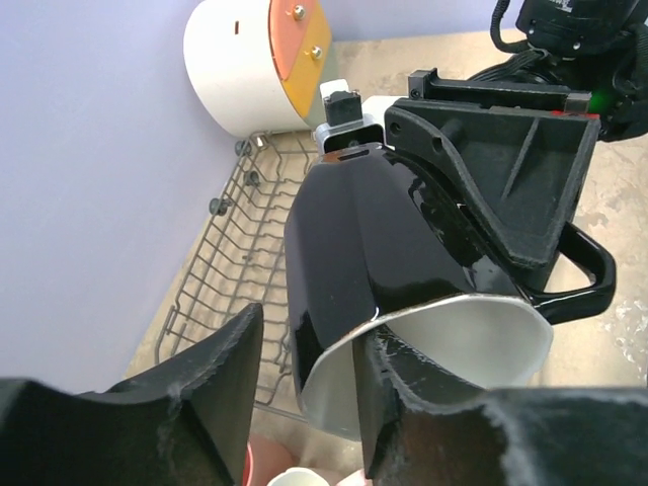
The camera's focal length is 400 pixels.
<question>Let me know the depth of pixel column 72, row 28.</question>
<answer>51.4 centimeters</answer>
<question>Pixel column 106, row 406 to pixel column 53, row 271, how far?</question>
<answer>61.7 centimeters</answer>
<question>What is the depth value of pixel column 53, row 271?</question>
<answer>54.2 centimeters</answer>
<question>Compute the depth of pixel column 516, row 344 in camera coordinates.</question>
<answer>12.3 centimeters</answer>
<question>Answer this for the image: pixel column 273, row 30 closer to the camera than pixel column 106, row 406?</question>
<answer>no</answer>
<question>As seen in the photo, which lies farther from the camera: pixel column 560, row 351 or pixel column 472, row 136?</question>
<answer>pixel column 560, row 351</answer>
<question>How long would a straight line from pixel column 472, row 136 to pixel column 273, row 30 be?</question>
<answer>48.2 centimeters</answer>
